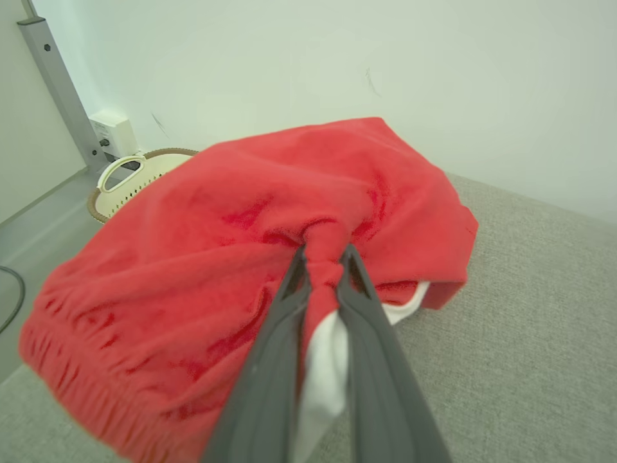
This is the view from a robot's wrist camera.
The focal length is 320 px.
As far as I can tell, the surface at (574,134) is 318 millimetres from the camera.
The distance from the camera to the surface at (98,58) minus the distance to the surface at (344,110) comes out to 99 millimetres.
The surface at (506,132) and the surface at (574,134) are 67 millimetres apart.
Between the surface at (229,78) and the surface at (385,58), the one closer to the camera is the surface at (385,58).
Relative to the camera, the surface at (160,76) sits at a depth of 479 millimetres.
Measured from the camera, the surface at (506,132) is 343 millimetres away.
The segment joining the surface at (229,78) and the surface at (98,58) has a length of 251 millimetres.
